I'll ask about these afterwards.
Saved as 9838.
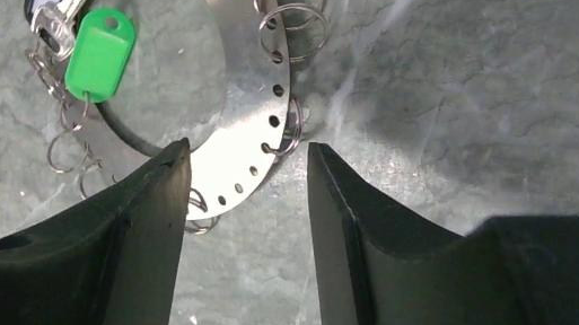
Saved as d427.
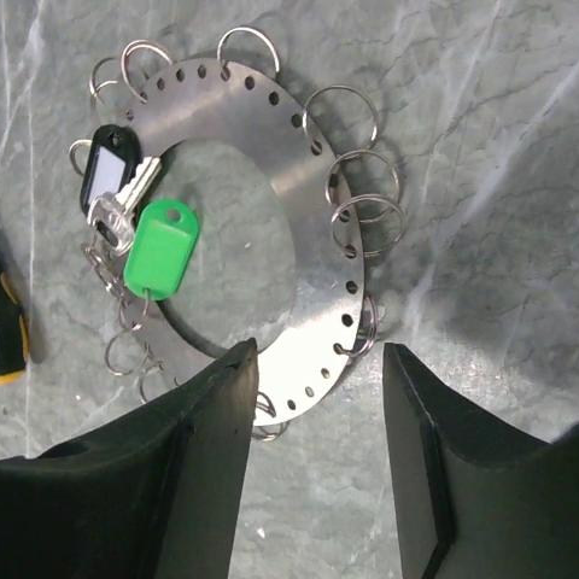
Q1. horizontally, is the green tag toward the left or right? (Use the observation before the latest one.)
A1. Left.

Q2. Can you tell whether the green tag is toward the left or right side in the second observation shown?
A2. Left.

